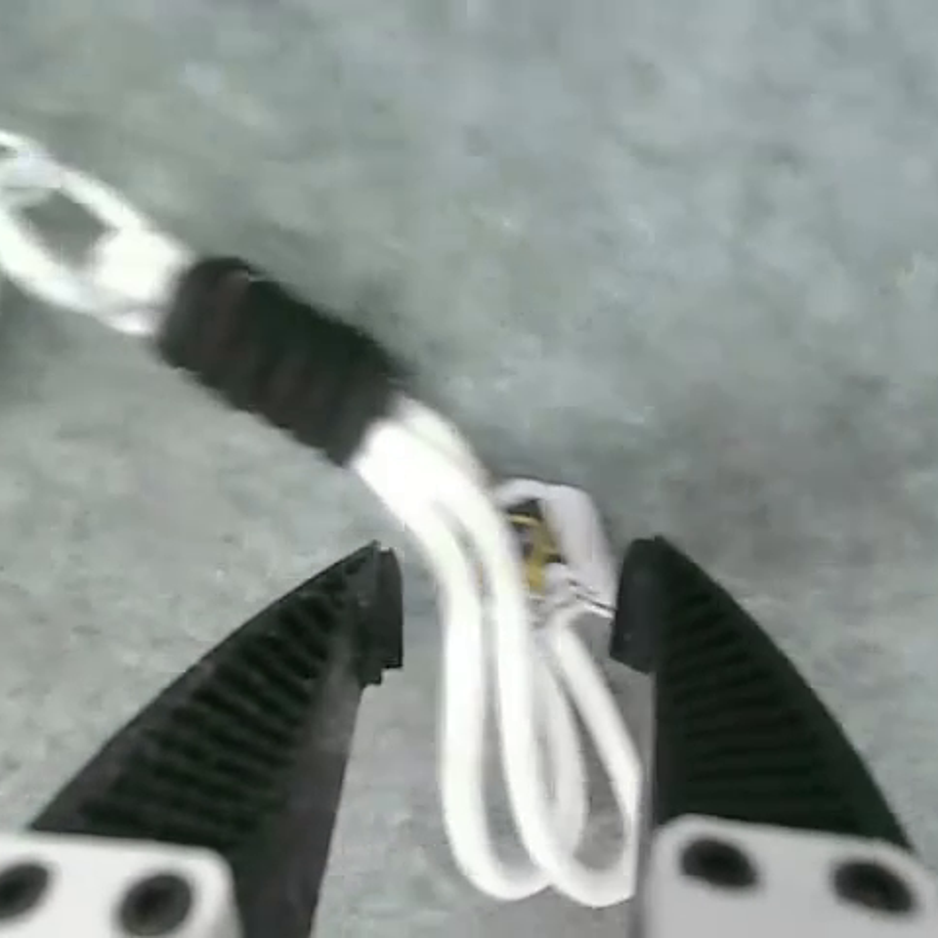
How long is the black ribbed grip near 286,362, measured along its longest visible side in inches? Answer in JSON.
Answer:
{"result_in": 1.2}
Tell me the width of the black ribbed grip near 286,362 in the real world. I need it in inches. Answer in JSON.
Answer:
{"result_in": 0.6}
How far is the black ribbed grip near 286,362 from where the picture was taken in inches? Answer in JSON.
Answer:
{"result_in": 4.6}
